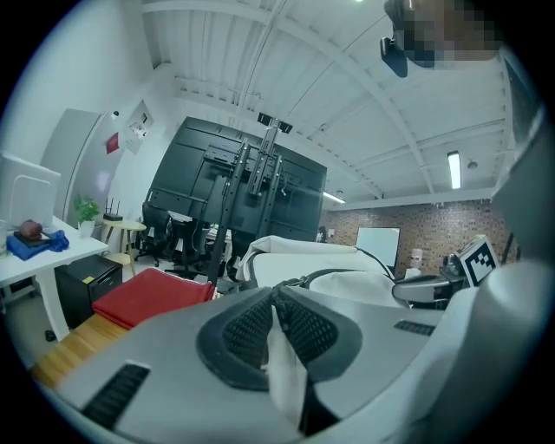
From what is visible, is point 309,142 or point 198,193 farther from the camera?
point 309,142

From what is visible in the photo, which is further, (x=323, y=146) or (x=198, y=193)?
(x=323, y=146)

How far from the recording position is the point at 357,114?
1.540 m

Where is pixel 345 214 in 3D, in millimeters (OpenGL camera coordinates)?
(2784, 183, -5057)

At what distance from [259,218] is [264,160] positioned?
0.359 metres

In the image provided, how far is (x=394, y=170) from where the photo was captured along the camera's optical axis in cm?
248.2

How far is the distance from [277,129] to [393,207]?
14.683 feet

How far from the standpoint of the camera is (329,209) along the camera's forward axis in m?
5.336

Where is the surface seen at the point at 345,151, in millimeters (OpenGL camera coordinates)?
(1497, 1508, -2534)

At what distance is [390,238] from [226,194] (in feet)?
12.580

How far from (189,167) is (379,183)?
14.811ft

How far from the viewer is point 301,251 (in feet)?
0.775

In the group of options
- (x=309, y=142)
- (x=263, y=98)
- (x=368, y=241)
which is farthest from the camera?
(x=368, y=241)

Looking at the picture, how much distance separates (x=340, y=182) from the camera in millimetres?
4029

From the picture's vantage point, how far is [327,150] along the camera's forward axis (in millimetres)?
2685

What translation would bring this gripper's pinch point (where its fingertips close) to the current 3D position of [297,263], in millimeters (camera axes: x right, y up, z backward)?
(19, -11, -74)

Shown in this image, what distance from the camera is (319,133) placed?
87.71 inches

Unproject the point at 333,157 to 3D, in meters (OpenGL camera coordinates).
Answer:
(1.299, 1.453, -2.782)

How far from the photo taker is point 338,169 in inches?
119.05

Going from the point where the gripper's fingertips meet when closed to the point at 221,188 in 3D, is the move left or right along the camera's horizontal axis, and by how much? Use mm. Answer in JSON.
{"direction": "left", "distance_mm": 346}

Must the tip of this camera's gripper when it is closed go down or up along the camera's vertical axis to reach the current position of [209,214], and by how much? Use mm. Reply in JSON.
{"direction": "up", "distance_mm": 79}

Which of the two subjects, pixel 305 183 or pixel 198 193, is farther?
pixel 305 183

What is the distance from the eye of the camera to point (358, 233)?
12.091 ft

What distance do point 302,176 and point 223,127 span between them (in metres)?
0.703

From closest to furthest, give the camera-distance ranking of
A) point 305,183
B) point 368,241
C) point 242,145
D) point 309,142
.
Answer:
point 242,145 < point 305,183 < point 309,142 < point 368,241

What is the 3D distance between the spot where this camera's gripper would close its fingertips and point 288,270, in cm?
5.9

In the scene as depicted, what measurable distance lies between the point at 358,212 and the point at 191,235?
17.036ft
